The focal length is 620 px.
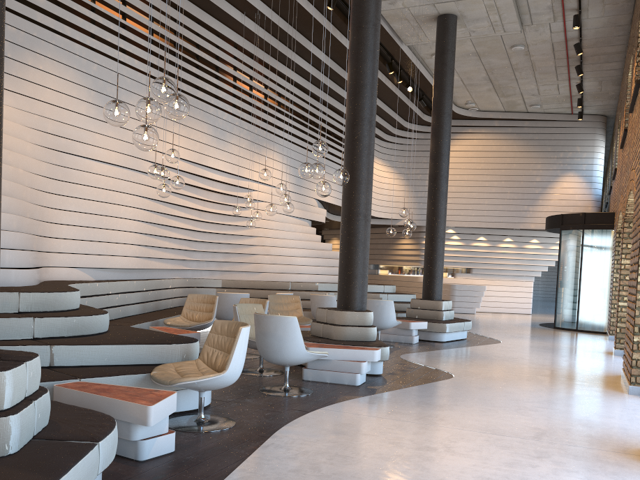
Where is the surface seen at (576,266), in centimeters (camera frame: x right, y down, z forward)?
(603, 62, 1456)

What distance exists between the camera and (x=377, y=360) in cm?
648

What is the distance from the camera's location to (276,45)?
12.2m

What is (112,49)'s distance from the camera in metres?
8.60

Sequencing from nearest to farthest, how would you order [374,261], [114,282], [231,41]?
[114,282], [231,41], [374,261]

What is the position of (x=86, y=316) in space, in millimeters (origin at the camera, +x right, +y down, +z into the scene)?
(-1944, 636, 5059)

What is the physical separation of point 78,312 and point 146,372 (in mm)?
1148

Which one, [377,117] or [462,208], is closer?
[377,117]

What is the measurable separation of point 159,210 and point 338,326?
156 inches

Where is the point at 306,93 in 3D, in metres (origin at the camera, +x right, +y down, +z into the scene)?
(-0.33, -3.36, 14.54)

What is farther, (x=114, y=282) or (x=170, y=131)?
(x=170, y=131)

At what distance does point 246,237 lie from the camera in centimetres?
1236

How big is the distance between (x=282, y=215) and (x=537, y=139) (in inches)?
382

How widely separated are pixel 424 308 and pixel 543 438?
274 inches

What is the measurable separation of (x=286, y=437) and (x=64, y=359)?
70.3 inches

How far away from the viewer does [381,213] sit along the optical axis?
19373mm

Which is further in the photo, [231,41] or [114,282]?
[231,41]

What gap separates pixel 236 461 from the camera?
3671 millimetres

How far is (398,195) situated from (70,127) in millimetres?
13097

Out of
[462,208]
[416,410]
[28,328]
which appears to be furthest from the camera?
[462,208]

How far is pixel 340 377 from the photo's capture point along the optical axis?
20.9ft

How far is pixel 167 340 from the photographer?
5.02 m

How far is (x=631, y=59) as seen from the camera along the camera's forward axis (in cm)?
1173
